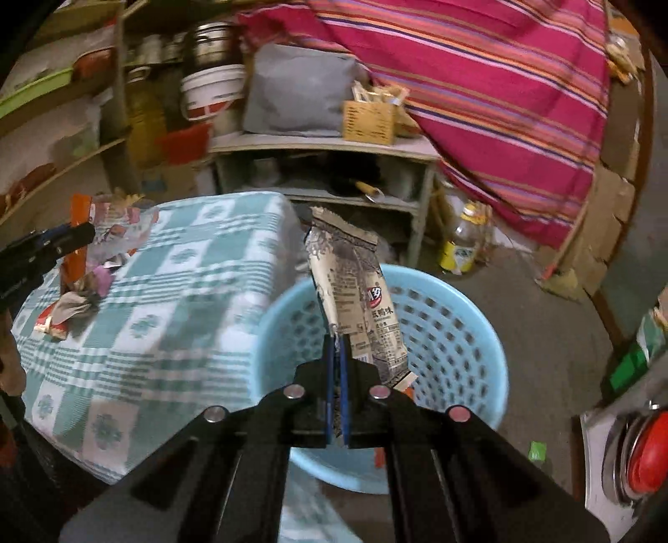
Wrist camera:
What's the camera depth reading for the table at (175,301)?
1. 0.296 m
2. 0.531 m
1. 0.296 m
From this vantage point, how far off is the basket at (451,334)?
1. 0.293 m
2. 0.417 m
1. 0.293 m
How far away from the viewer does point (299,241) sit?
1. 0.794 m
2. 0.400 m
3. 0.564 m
3. 0.564 m
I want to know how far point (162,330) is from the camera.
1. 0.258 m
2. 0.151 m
1. 0.258 m
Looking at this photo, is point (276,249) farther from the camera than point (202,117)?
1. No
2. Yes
1. No
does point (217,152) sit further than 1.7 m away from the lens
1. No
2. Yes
1. No
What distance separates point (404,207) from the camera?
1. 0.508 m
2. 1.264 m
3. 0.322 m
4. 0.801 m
4. 0.801 m
